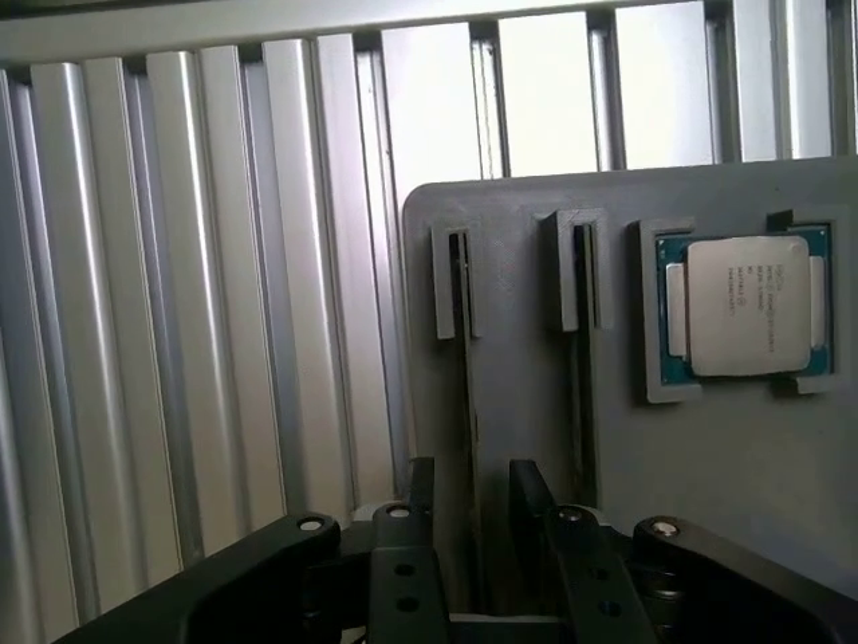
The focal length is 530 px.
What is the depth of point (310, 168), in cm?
18.4
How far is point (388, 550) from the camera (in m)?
0.093
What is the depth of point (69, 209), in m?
0.185
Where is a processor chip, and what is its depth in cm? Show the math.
Position in the image: (746, 282)
Edges: (746, 237), (750, 374)
Size in the image = sqrt((750 - 746)**2 + (374 - 237)**2) = 137 px
Actual size ~ 4.2 cm
Depth = focal length * actual size / size in the image = 530 * 4.2 / 137 = 16.2 cm
